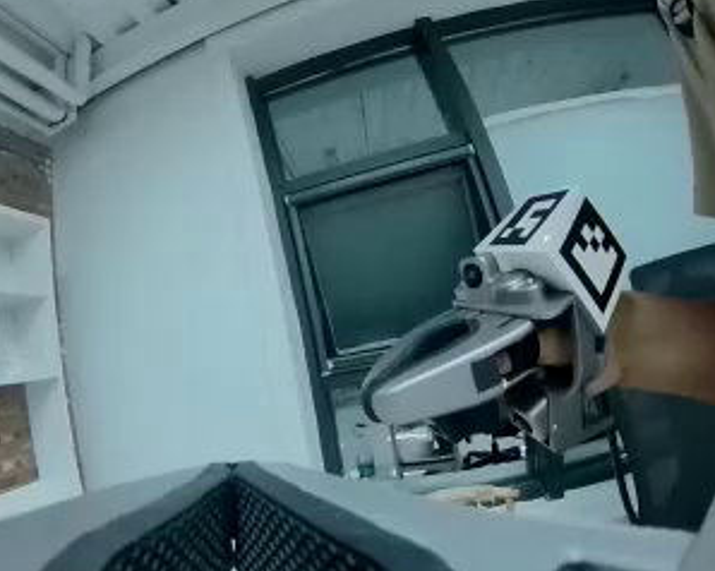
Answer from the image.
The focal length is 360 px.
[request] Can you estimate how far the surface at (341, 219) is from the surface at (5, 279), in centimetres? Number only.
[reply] 152.0
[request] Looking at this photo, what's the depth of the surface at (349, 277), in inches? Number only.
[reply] 65.5
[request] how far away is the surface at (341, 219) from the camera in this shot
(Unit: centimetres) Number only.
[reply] 168.2
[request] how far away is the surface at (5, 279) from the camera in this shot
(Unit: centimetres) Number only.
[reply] 99.9
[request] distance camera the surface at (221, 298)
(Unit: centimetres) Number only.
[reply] 132.6
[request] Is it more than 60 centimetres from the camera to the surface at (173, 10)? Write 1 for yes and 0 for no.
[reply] 1
